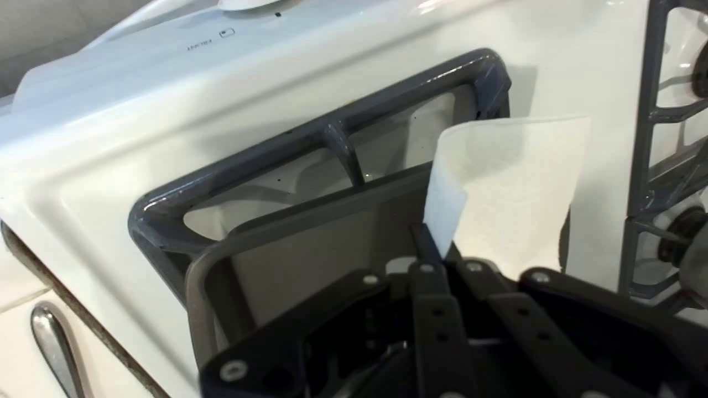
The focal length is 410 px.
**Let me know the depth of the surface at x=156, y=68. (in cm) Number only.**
24.3

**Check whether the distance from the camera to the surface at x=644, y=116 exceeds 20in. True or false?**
False.

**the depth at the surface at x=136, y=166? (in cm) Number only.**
22.8

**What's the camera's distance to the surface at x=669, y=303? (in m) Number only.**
0.498

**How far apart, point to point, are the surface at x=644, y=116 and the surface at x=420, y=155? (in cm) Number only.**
22.5

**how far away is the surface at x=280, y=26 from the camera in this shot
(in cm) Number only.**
25.3

